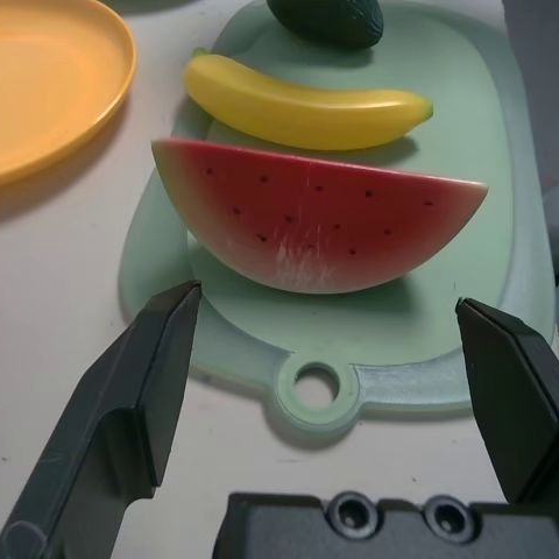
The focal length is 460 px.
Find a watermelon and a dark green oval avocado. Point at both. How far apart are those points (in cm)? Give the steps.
Watermelon: pixel (299, 224), depth ≈ 17.5 cm
Dark green oval avocado: pixel (349, 23), depth ≈ 30.4 cm
Gap across the image ≈ 15.4 cm
Depth gap = 30.4 - 17.5 = 12.9 cm
Distance = √(gap across the image² + depth gap²) = √(15.4² + 12.9²) = 20.1 cm
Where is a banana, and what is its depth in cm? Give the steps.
Location: (280, 111)
Edges: (297, 147), (309, 87)
Span in the image = √((309 - 297)² + (147 - 87)²) = 61 px
Actual span ≈ 3.4 cm
Distance = focal length · actual span / span in the image = 460 · 3.4 / 61 = 25.6 cm
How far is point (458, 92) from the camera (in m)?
0.297
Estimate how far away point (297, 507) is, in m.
0.060
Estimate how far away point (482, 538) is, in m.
0.057
